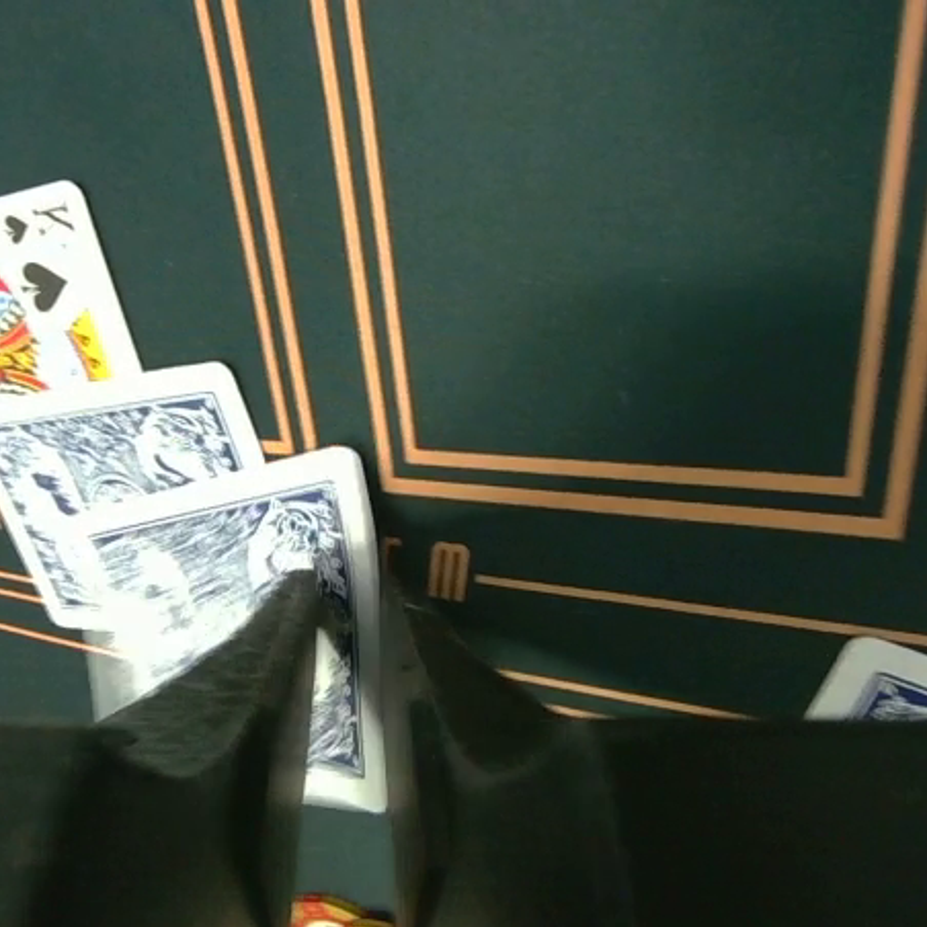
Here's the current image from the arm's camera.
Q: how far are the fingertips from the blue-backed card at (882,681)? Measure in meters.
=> 0.09
